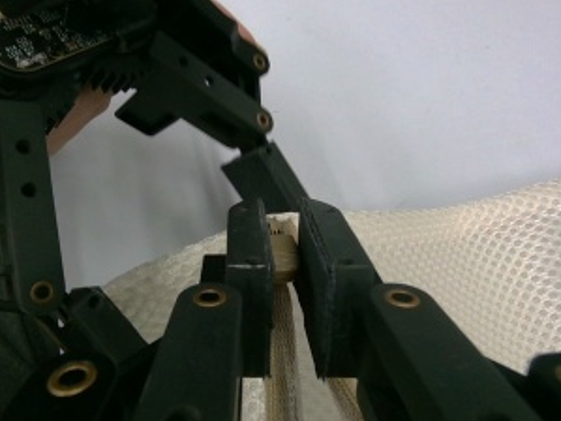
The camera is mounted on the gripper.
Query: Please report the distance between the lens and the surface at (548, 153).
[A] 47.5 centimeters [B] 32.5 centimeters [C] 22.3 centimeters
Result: [C] 22.3 centimeters
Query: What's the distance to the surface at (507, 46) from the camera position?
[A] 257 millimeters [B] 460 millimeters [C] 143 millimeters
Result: [A] 257 millimeters
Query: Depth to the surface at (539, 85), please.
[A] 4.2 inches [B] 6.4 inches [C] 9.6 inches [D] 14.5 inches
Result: [C] 9.6 inches
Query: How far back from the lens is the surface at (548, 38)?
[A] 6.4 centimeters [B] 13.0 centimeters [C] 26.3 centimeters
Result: [C] 26.3 centimeters
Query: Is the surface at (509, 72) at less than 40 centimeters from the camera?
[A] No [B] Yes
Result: [B] Yes
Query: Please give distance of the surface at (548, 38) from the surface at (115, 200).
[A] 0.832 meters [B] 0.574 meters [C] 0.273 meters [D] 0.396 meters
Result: [C] 0.273 meters
